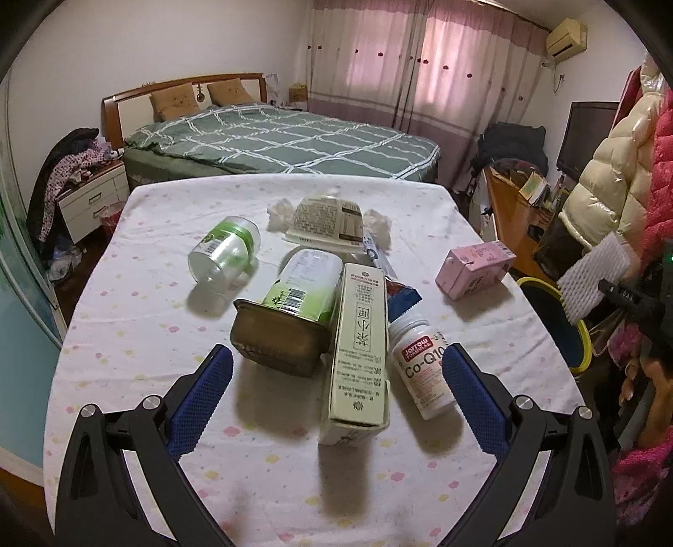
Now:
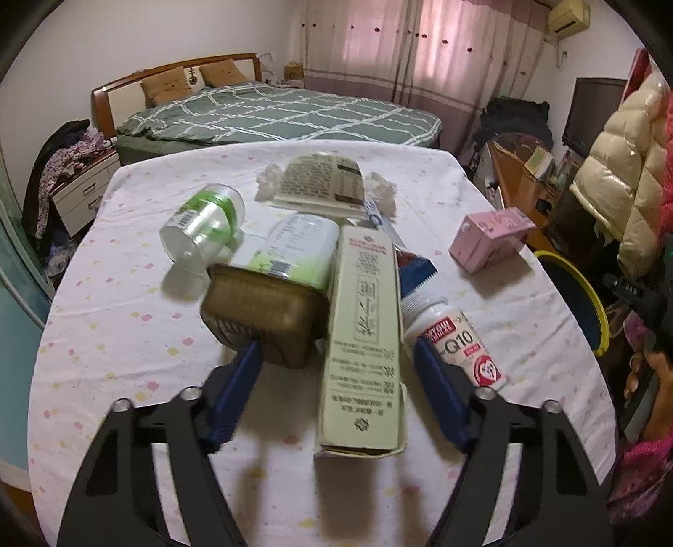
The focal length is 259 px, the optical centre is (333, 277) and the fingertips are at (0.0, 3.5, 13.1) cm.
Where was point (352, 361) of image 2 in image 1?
[352, 363]
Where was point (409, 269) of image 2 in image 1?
[398, 297]
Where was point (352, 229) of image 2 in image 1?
[352, 265]
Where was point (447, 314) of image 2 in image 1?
[427, 333]
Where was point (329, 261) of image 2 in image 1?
[334, 290]
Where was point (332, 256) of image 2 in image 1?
[336, 285]
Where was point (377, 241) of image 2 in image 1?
[372, 276]
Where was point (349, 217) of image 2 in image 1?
[350, 252]
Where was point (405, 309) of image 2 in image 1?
[391, 330]
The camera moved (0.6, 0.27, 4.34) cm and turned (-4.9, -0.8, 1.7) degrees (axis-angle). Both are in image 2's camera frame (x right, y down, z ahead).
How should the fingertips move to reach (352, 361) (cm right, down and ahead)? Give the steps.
In image 1: (352, 363)
Lens distortion: too large to triangulate
Depth by eye ≈ 9.4 cm
Right of the camera ≈ 0.7 cm
Down from the camera ≈ 3.2 cm
Offset = (right, down, depth) − fingertips = (0.7, 3.2, 9.4) − (0.0, 3.5, 13.1) = (0.7, -0.3, -3.7) cm
Between the fingers? maybe
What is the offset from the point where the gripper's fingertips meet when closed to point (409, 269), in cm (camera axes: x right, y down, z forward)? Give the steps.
In image 1: (398, 297)
Lens distortion: small
Without the rotation = (398, 297) rotated by (4.9, 0.8, -1.7) degrees = (402, 273)
Parallax in x = 402 − 409 = -7 px, too small to triangulate
Depth by eye ≈ 19.3 cm
Right of the camera ≈ 5.8 cm
Down from the camera ≈ -0.5 cm
Offset = (right, down, depth) − fingertips = (5.8, -0.5, 19.3) − (0.0, 3.5, 13.1) = (5.8, -4.0, 6.2) cm
Between the fingers? no
